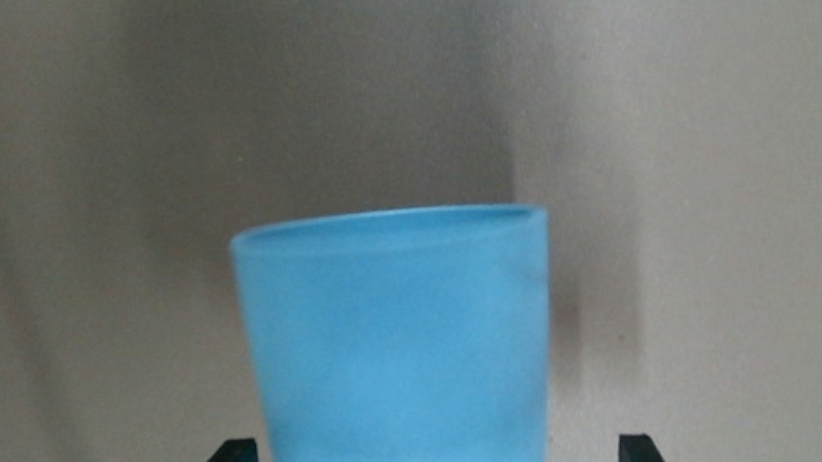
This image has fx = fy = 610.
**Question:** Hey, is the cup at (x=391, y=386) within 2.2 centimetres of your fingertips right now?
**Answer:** No

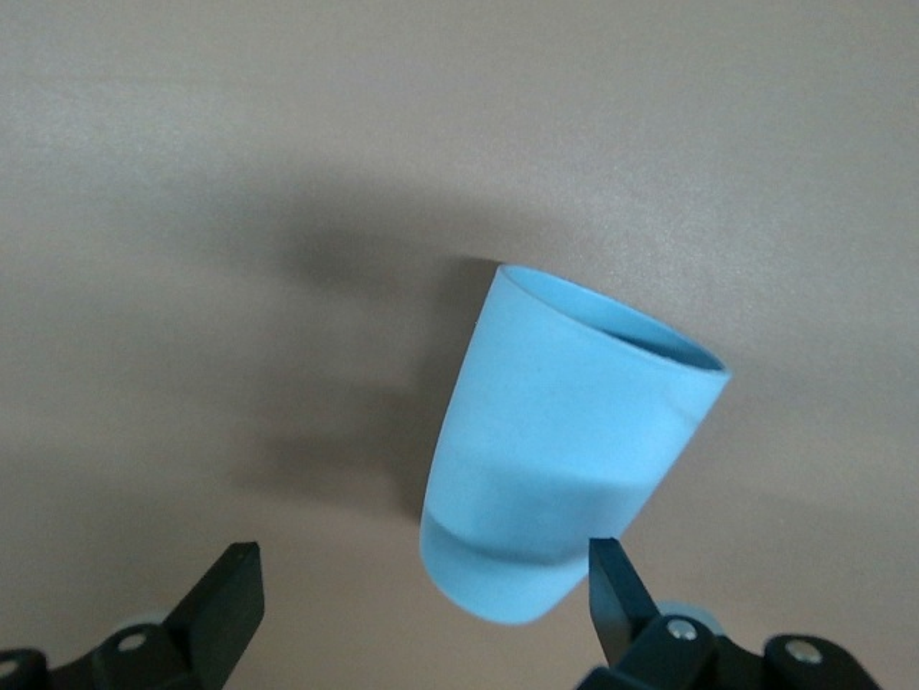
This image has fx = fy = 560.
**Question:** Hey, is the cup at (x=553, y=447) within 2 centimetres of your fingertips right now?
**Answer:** No

